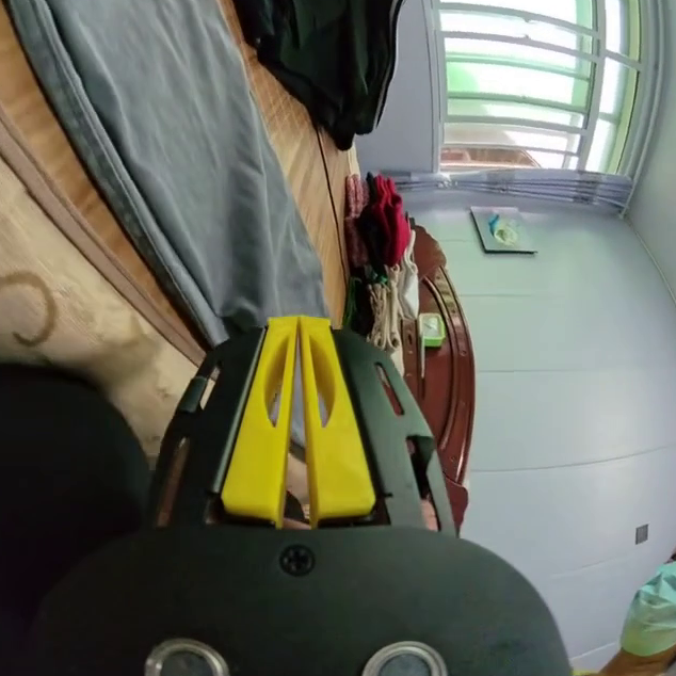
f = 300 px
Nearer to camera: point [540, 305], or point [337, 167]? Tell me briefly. Out of point [540, 305] and point [337, 167], closest to the camera is point [337, 167].
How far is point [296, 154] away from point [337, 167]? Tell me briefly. The distance from point [296, 154] to point [337, 167] is 2.2 ft.
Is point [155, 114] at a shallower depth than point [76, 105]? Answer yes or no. No.
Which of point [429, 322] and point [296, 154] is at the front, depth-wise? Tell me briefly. In the depth comparison of point [429, 322] and point [296, 154], the closer one is point [296, 154].
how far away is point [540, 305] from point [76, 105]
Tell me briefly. A straight line from point [76, 105] to point [540, 305] would be 10.1 ft long.
